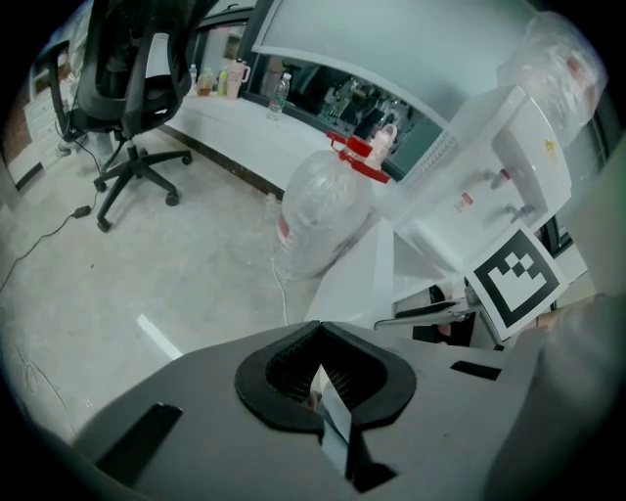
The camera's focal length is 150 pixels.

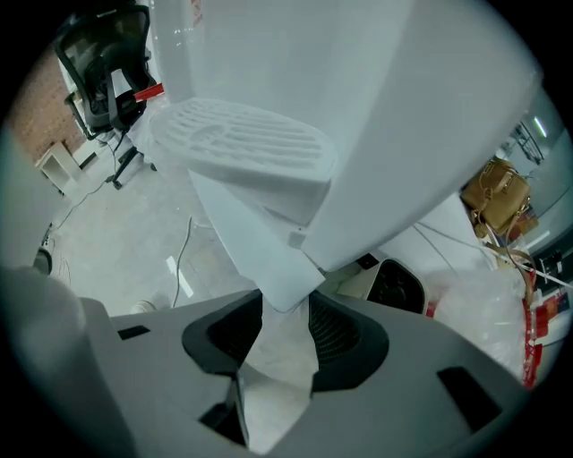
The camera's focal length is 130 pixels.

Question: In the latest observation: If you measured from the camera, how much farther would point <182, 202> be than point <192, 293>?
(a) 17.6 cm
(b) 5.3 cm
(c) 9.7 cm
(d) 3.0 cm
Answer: a

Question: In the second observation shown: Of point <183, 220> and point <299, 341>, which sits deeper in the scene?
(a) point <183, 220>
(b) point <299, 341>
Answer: a

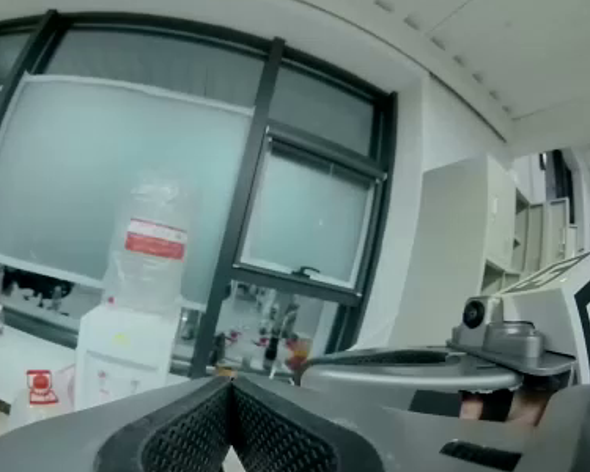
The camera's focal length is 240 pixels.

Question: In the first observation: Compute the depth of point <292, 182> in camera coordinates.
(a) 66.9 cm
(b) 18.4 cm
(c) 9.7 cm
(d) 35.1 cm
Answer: d

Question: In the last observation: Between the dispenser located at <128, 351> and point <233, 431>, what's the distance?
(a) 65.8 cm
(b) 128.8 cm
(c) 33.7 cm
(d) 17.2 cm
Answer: a

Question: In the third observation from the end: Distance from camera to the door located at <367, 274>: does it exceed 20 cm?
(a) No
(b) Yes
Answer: b

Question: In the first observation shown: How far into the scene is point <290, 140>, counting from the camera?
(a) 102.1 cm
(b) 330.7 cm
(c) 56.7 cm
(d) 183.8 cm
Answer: c

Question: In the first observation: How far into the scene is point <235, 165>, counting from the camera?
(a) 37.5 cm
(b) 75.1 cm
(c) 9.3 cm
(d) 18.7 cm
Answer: b

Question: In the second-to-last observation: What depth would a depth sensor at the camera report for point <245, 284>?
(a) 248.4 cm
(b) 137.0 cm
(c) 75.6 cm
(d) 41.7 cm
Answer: d

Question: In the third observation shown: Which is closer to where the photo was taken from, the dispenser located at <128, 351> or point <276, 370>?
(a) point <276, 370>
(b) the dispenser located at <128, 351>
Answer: b

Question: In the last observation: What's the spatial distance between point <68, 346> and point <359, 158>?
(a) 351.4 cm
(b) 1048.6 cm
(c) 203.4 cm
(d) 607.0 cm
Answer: c

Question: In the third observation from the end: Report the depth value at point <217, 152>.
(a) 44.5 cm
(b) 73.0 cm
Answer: b

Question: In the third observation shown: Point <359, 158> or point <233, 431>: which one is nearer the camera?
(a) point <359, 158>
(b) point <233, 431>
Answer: b

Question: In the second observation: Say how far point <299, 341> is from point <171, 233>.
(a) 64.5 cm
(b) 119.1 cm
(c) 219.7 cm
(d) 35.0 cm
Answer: a

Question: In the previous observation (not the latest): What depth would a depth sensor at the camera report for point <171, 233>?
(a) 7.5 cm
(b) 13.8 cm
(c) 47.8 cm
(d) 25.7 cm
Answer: c

